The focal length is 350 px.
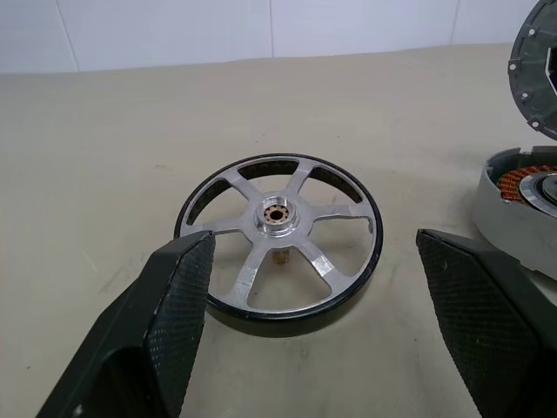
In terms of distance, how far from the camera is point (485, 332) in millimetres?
69

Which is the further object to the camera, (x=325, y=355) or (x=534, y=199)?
(x=534, y=199)

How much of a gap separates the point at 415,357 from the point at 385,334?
12 millimetres

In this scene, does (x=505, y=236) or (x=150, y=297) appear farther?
(x=505, y=236)

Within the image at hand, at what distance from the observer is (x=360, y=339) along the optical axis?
0.397ft

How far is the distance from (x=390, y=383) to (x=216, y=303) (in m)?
0.061

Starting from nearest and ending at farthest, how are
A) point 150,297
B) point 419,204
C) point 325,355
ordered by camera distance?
point 150,297 → point 325,355 → point 419,204

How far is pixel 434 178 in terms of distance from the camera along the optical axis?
21.2 centimetres

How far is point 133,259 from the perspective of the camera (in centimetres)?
15.6

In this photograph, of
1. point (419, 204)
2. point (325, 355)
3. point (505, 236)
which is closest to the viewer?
point (325, 355)

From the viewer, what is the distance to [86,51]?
0.583m

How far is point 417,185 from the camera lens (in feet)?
0.675

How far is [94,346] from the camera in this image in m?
0.058

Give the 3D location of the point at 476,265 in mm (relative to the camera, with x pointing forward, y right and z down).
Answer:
(73, 42, 11)

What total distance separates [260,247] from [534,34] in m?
0.178

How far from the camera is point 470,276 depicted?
0.075 meters

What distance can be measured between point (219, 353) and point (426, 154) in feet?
0.645

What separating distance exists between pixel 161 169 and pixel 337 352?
17.1 cm

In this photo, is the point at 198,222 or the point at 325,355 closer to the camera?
the point at 325,355

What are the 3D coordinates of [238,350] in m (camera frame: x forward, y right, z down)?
(0.119, -0.014, 0.047)

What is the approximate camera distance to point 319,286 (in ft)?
0.474

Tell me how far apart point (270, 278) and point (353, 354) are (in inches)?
1.88

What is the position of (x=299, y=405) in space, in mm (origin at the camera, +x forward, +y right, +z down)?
(103, 6, 58)
